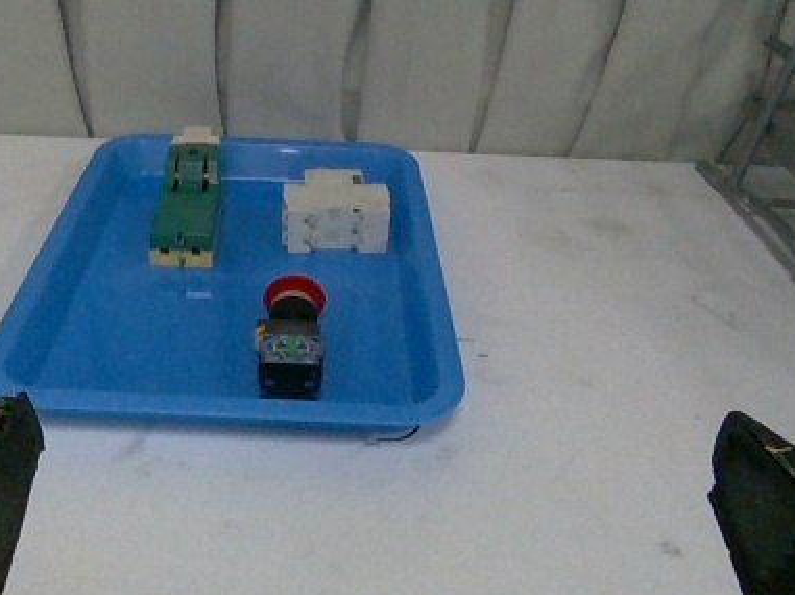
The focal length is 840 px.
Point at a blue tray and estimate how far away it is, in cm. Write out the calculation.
Position in the image: (109, 337)
Opposite edges: (27, 273), (442, 290)
Size in the image = √((442 - 27)² + (290 - 273)²) = 415 px
True size ≈ 26.1 cm
Depth = focal length · true size / size in the image = 840 · 26.1 / 415 = 52.8 cm
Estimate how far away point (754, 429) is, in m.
0.09
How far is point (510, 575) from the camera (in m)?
0.38
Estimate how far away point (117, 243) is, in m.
0.61
